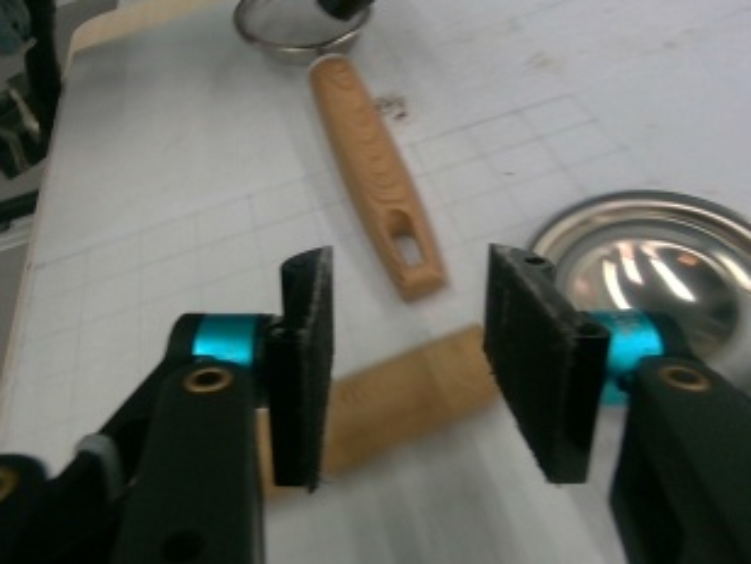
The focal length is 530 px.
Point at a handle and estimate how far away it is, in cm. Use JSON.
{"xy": [385, 193], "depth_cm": 18.0}
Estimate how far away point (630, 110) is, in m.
0.210
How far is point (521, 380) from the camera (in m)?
0.089
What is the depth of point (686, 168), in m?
0.186
